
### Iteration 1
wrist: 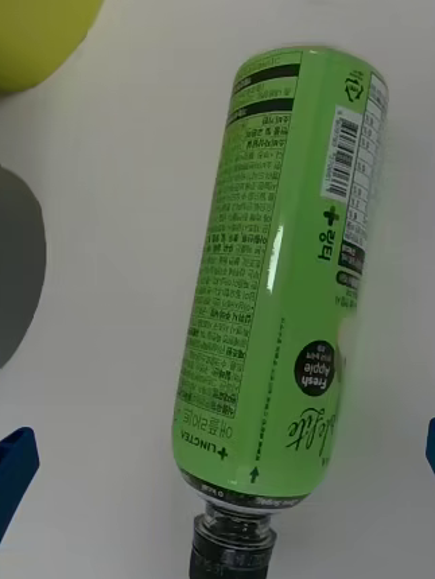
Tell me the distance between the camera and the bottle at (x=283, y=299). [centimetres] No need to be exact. 18 cm

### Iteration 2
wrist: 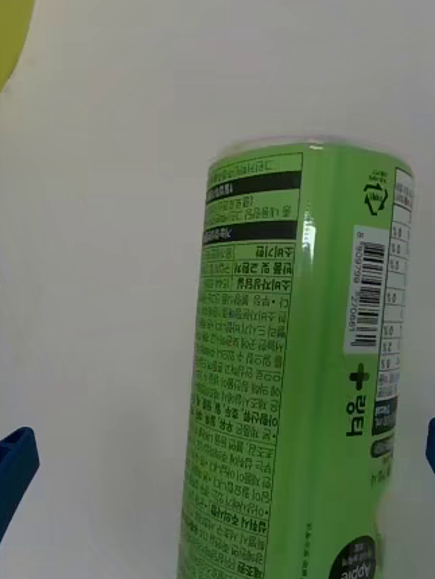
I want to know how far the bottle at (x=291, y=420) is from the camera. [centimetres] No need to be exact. 14 cm
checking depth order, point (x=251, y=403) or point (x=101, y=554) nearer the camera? point (x=251, y=403)

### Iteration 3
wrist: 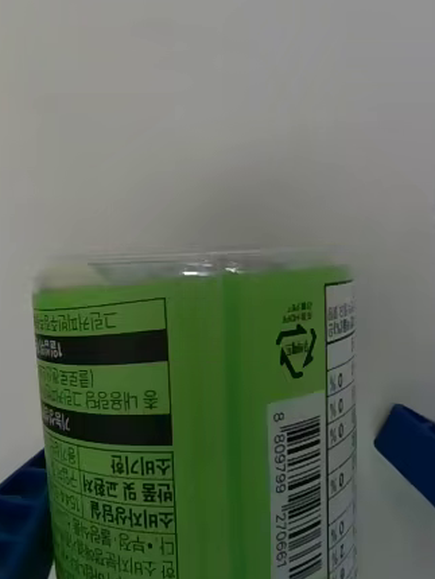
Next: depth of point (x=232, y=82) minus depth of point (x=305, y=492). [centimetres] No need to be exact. 5 cm
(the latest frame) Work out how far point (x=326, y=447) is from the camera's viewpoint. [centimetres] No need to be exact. 9 cm
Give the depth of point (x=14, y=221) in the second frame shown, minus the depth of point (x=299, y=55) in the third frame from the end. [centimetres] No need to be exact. 10 cm
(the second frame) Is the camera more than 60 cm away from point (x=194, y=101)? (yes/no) no
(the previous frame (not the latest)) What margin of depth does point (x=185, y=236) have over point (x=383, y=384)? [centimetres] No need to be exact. 8 cm
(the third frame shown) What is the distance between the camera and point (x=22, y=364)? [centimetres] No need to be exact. 17 cm
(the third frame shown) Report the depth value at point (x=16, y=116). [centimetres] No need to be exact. 16 cm
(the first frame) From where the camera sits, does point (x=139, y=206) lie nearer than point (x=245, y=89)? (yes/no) no
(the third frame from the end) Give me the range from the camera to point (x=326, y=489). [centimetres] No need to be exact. 22 cm
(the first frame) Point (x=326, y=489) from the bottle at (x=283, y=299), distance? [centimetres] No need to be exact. 10 cm
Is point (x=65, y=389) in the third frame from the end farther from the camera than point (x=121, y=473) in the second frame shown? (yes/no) yes
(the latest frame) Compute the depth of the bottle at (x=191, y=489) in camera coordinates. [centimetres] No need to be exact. 8 cm
